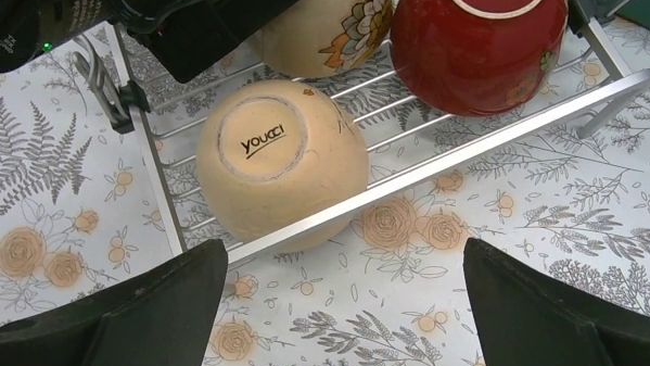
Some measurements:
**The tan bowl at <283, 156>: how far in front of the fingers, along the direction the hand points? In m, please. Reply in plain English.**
Measured along the approach axis, the fingertips are short of the tan bowl at <283, 156> by 0.076 meters.

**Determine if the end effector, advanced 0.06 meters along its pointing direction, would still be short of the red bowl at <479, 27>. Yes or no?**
Yes.

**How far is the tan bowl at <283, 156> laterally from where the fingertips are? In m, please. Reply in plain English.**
The off-center distance of the tan bowl at <283, 156> from the gripper centerline is 0.032 meters to the left.

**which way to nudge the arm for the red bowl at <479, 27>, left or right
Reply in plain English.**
Measured against the claw, the red bowl at <479, 27> lies right.

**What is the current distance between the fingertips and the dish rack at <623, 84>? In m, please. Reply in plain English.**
The gap from the gripper tips to the dish rack is around 0.189 meters.

